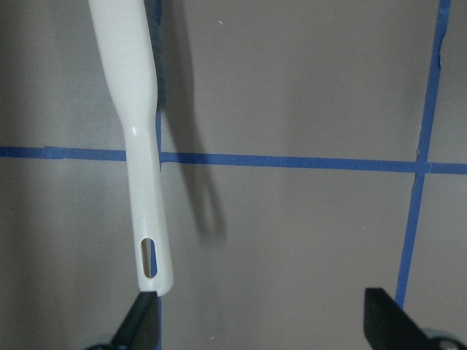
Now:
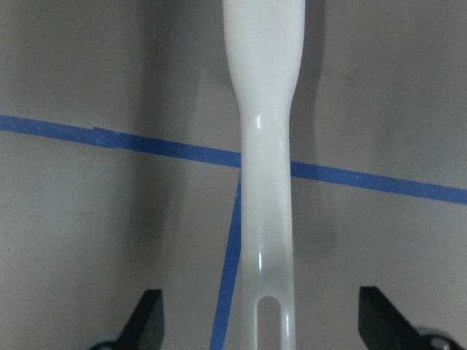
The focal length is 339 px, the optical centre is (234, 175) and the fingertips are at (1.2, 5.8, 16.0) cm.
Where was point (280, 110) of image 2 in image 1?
[145, 121]
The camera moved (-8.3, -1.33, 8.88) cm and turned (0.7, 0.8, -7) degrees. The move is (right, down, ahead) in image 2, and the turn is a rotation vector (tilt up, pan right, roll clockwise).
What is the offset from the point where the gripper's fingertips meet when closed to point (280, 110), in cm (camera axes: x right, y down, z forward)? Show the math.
Same point in image 1: (145, 121)
Lens distortion: small
Without the rotation = (145, 121) rotated by (-0.7, -0.8, 7) degrees = (147, 114)
Parallax in x = 147 - 280 = -133 px
Pixels from centre = 147 - 234 = -87 px
Depth = (focal length * move right - pixels from centre * move ahead) / parallax = (339 * (-8.3) - (-87) * 8.88) / (-133) = (-2813.7 - (-772.56)) / (-133) = -2041.14 / (-133) = 15.3 cm
Right of the camera = (x - centre x) * depth / focal length = (280 - 234) * 15.3 / 339 = 2.1 cm
Down from the camera = (y - centre y) * depth / focal length = (110 - 175) * 15.3 / 339 = -2.9 cm
Offset = (right, down, depth) - fingertips = (2.1, -2.9, 15.3) - (1.2, 5.8, 16.0) = (0.9, -8.7, -0.7) cm
If I closed now, would that point be between the fingertips? no
